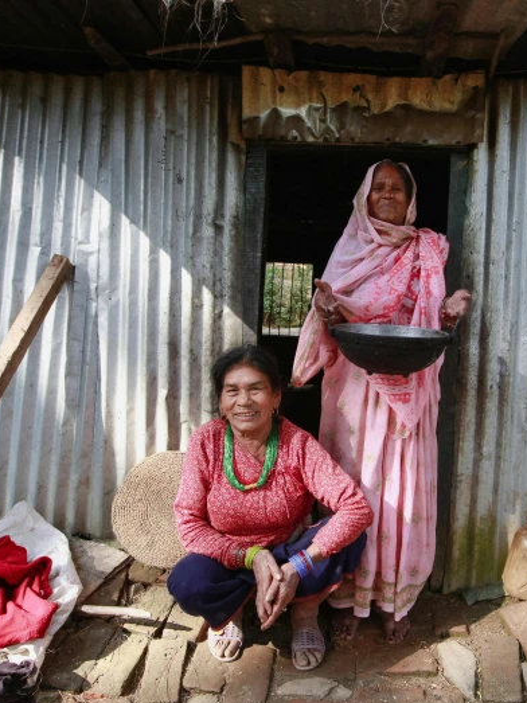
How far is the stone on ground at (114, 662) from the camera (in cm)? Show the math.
Endpoints: (135, 633), (99, 696)
True size ≈ 31.6 cm
Size in the image = √((135 - 99)² + (696 - 633)²) = 73 px
Focal length ≈ 640 px
Depth = focal length · true size / size in the image = 640 · 31.6 / 73 = 277.0 cm
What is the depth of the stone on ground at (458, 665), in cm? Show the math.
Endpoints: (449, 639), (470, 699)
True size ≈ 28.6 cm
Size in the image = √((470 - 449)² + (699 - 639)²) = 64 px
Depth = focal length · true size / size in the image = 640 · 28.6 / 64 = 286.0 cm
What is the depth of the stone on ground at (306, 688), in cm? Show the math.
Endpoints: (277, 686), (333, 688)
True size ≈ 24.0 cm
Size in the image = √((333 - 277)² + (688 - 686)²) = 56 px
Depth = focal length · true size / size in the image = 640 · 24.0 / 56 = 274.3 cm
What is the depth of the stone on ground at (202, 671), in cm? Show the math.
Endpoints: (205, 642), (205, 693)
True size ≈ 22.1 cm
Size in the image = 693 - 642 = 51 px
Depth = focal length · true size / size in the image = 640 · 22.1 / 51 = 277.3 cm
